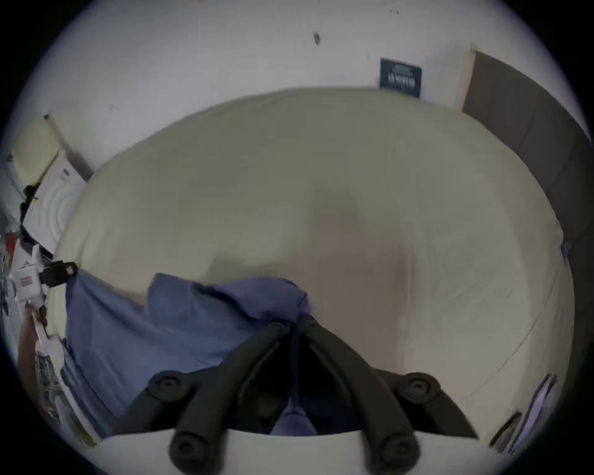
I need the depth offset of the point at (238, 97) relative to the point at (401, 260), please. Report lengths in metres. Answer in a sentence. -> That's about 0.360 metres.
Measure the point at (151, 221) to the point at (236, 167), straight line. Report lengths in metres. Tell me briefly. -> ~0.149 metres
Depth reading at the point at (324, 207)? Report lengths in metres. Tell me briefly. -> Maybe 0.173 metres.
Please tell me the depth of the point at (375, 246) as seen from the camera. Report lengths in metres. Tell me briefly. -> 0.146 metres, roughly.
